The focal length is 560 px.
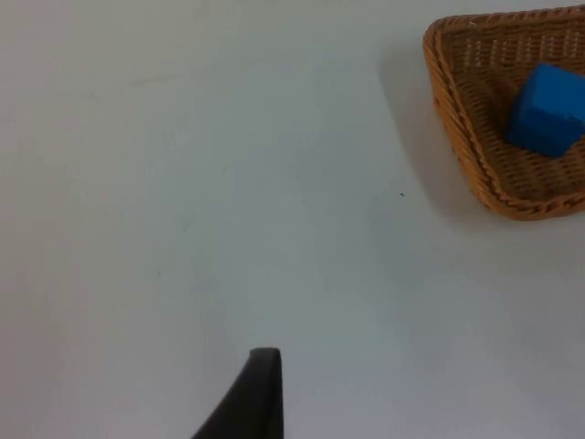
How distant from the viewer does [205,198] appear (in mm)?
465

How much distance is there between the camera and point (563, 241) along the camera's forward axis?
47.9 centimetres

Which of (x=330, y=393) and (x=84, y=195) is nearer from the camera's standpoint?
(x=330, y=393)

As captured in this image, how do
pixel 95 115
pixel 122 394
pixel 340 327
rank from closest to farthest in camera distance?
1. pixel 122 394
2. pixel 340 327
3. pixel 95 115

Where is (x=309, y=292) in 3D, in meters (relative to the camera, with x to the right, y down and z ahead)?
(0.010, 0.049, 0.436)

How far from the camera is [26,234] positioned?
0.44 metres

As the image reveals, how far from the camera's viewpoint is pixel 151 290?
42.5cm

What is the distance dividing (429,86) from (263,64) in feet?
0.53

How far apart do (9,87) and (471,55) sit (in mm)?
412

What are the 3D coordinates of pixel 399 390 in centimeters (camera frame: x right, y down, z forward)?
(7.5, 11.7, 40.9)

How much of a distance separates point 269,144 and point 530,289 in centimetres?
25.0

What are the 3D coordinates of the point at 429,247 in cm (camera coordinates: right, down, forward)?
(11.0, 1.5, 46.4)

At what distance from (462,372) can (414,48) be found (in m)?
0.32

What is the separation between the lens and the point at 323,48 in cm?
55.1

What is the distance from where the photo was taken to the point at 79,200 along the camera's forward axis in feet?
1.49

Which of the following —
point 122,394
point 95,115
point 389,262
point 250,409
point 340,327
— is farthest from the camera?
point 95,115

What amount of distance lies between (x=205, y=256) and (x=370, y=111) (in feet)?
0.69

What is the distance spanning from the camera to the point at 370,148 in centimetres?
50.4

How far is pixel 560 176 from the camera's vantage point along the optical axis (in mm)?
490

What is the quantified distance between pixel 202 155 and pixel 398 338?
0.732 feet

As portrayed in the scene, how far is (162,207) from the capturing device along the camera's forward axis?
457 mm

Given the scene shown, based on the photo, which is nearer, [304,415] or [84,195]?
[304,415]

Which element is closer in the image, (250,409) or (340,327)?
(250,409)
